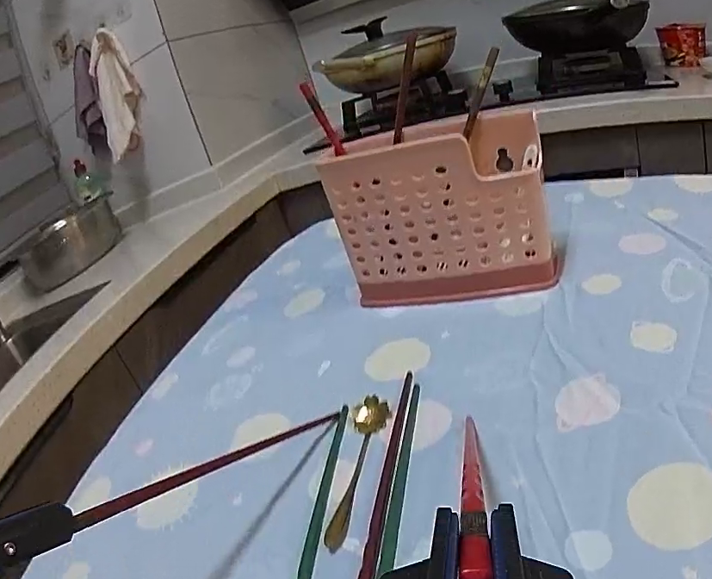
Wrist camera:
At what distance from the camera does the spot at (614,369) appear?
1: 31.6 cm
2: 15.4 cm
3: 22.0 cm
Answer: 1
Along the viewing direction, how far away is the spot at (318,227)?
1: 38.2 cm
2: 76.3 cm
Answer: 2
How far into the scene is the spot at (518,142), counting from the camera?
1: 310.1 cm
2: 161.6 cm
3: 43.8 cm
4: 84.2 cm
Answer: 3
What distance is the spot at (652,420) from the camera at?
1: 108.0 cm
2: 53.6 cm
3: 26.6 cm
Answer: 3
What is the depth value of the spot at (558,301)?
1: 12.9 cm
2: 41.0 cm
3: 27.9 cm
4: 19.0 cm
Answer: 2
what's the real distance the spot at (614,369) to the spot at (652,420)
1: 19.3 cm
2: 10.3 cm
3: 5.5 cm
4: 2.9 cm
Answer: 3
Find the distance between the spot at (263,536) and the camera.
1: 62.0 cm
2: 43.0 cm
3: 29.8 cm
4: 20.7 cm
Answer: 3
